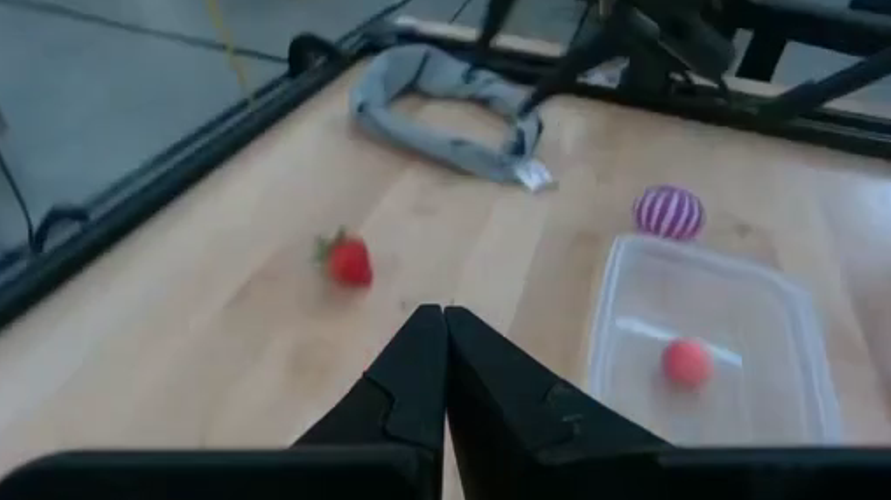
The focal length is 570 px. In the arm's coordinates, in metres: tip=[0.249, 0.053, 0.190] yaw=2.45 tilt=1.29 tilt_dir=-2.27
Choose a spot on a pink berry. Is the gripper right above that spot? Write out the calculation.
Pink berry: pixel (684, 360)
Spot straight below the gripper: below the image
Error right in the image ≈ 0.176 m
Error up in the image ≈ 0.159 m
Image right, in the arm's axes = (cos(yaw), sin(yaw)) = (cos(2.45), sin(2.45)) = (-0.770, 0.638)
Image up, in the arm's axes = (-sin(yaw), cos(yaw)) = (-0.638, -0.770)
Move = error right * image right + error up * image up = 0.176 * (-0.770, 0.638) + 0.159 * (-0.638, -0.770) = (-0.237, -0.010) m
New position = tip + move = (0.249, 0.053) + (-0.237, -0.010) = (0.012, 0.043) m
Distance to move = sqrt((-0.237)^2 + (-0.010)^2) = 0.237 m
Lined up (within 0.02 m)? 0.237 >= 0.02, so no
